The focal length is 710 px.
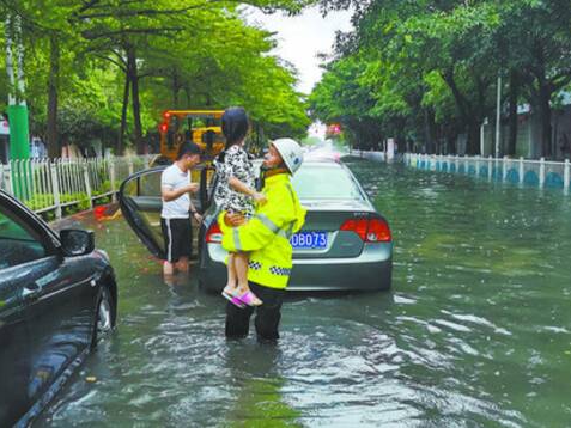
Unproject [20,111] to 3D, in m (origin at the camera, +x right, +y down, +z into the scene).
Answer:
(-5.67, -2.19, 15.10)

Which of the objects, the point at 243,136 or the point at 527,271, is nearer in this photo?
the point at 243,136

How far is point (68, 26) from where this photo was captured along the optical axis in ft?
31.2

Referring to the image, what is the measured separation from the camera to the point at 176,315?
6.36m

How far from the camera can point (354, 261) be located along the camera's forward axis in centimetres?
653

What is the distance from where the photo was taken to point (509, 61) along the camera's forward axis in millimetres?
23782

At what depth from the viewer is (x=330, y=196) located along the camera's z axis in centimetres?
697

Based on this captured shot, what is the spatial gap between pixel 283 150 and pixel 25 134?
12020 mm

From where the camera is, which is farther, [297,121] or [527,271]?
[297,121]

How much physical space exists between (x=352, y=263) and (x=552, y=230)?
6.83 meters

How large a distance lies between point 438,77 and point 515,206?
24.0 meters

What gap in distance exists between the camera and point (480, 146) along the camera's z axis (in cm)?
5147

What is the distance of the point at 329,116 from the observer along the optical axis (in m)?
76.6

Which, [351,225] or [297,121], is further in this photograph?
[297,121]

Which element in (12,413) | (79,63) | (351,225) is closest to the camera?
(12,413)

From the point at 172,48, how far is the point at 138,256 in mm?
11769

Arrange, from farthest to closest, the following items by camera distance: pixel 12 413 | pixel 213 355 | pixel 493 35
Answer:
pixel 493 35 → pixel 213 355 → pixel 12 413

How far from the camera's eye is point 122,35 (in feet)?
57.9

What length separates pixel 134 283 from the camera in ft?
25.7

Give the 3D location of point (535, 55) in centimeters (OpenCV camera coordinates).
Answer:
(909, -576, 2566)

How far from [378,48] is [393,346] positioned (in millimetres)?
22125

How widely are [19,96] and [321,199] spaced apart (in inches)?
259

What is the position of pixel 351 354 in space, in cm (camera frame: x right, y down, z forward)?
(48, 103, 515)
